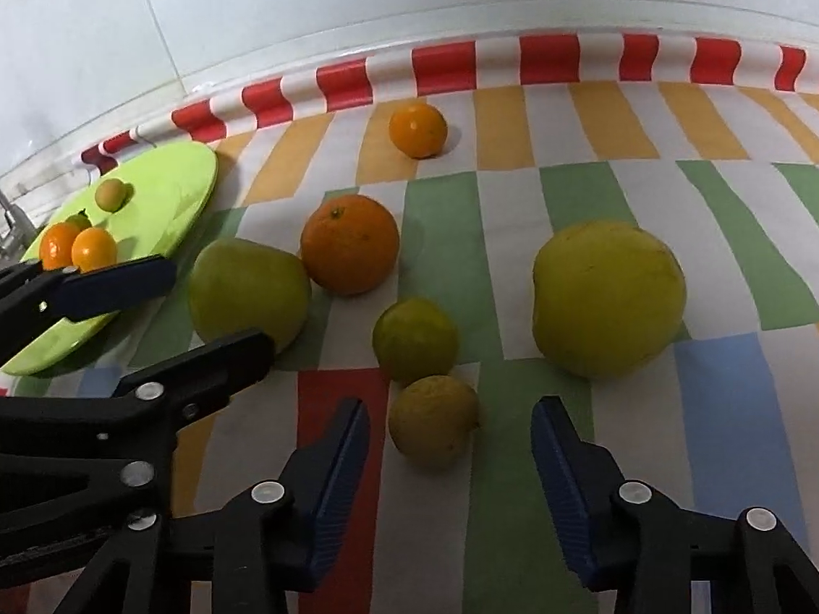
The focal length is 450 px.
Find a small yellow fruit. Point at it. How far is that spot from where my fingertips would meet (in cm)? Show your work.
Where the fingertips would meet: at (454, 411), depth ~ 12.9 cm
Small yellow fruit: at (433, 420), depth ~ 11.9 cm
Forward = object depth - fingertip depth = 11.9 - 12.9 = -1.0 cm
Right of the fingertips ~ -0.6 cm
Down from the fingertips ~ 0.0 cm
Straight-line distance = sqrt(forward**2 + right**2 + down**2) = sqrt((-1.0)**2 + (-0.6)**2 + 0.0**2) = 1.2 cm
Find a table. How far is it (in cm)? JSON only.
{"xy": [733, 442], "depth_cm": 11.7}
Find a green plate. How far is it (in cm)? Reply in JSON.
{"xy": [184, 194], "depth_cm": 25.3}
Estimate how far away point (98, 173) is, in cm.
34.5
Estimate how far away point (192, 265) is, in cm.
21.6
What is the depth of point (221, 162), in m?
0.296
